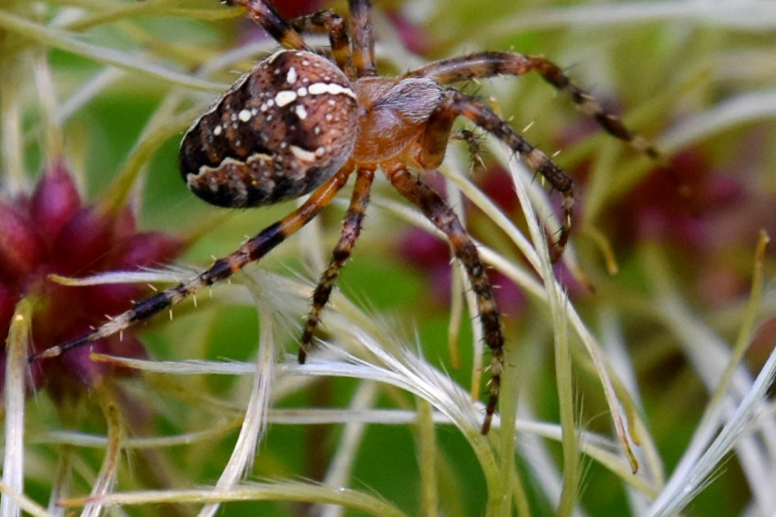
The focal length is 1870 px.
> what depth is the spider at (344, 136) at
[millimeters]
98 mm.
